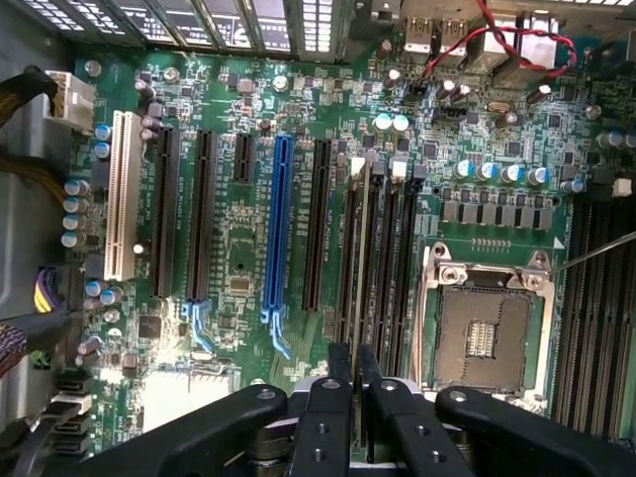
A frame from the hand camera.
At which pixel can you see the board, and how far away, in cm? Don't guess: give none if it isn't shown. (234, 239), 21.4 cm
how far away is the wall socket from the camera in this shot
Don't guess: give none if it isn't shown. none
